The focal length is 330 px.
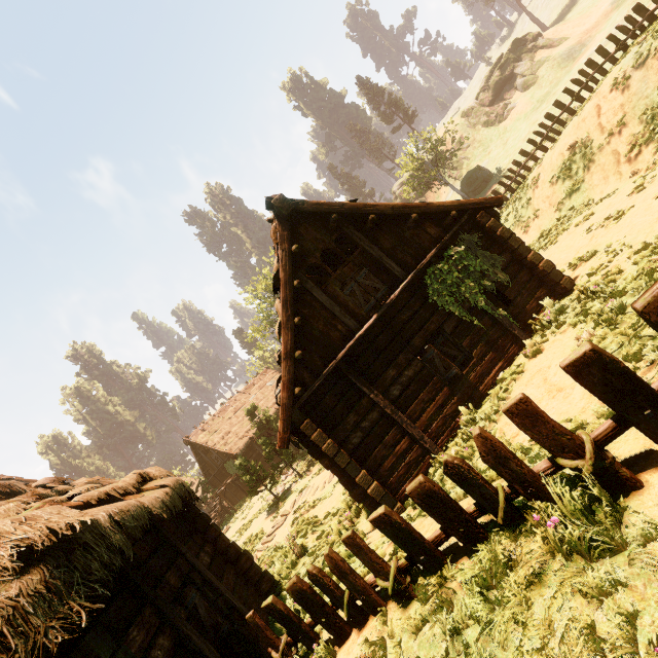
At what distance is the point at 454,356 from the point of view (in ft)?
29.9

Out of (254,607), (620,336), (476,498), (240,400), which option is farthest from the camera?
(240,400)

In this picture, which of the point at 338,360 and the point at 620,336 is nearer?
the point at 620,336

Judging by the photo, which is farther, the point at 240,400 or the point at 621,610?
the point at 240,400

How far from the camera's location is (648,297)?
230 cm

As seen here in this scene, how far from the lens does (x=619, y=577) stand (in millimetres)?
2184

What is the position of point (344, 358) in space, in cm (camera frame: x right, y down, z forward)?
(42, 78, 873)

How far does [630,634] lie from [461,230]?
925cm

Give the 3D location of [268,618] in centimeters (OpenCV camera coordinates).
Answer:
(-135, 652, 741)

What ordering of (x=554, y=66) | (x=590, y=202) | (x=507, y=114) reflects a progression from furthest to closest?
(x=507, y=114) > (x=554, y=66) > (x=590, y=202)

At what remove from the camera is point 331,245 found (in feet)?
31.4

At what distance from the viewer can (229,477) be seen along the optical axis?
29.7 meters

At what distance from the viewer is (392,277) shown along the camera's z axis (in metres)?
9.59

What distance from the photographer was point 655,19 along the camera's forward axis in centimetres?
1254

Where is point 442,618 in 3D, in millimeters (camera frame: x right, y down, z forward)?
(1041, 2651, 3014)

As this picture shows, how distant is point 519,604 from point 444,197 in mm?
54670

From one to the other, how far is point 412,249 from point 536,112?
40069 millimetres

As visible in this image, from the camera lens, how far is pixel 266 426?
28.1m

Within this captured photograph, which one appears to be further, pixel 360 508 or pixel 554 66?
pixel 554 66

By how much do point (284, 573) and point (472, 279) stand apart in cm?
919

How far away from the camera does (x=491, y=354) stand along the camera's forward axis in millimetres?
9039

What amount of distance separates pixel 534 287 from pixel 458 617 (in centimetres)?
892

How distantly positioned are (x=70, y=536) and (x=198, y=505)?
30.4 metres
